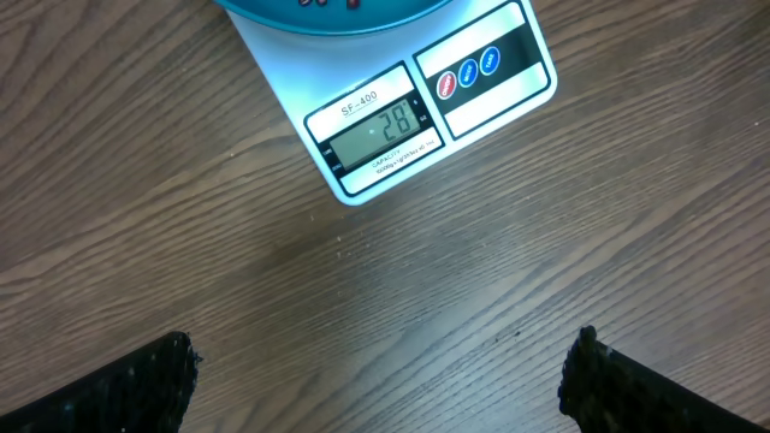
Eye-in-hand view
If the end effector should aim straight at the scale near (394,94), what in-plane move is needed?
A: right 0.2 in, down 1.4 in
B: right 0.2 in, up 1.4 in
B
Forward distance along the gripper's axis, fingertips to the scale?
A: 3.6 in
B: 21.8 in
C: 6.5 in
D: 11.9 in
C
